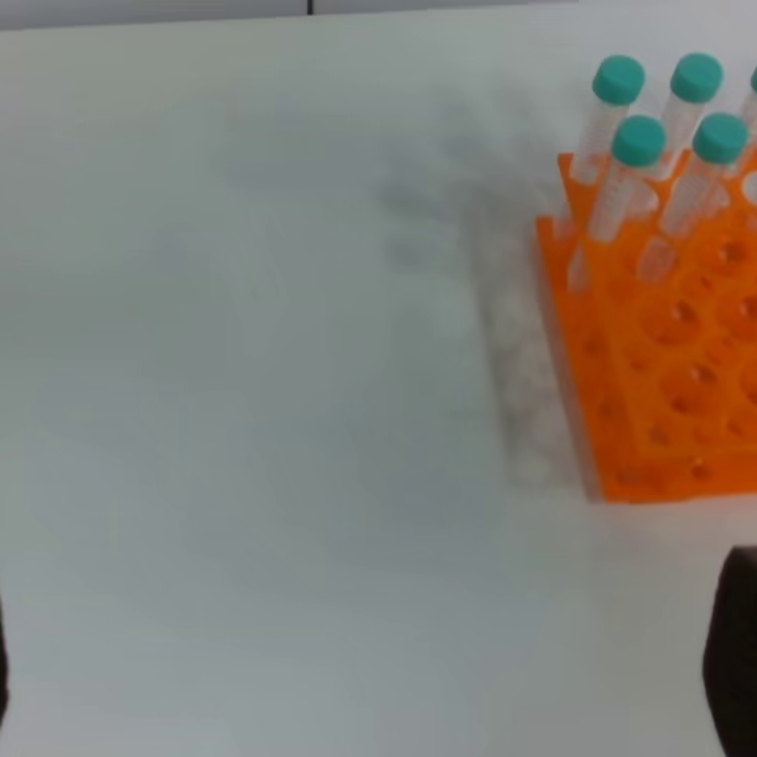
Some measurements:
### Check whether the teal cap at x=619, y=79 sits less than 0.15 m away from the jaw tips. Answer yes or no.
no

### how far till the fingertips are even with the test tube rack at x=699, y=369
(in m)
Around 0.288 m forward.

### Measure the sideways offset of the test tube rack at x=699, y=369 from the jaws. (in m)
About 0.158 m right.

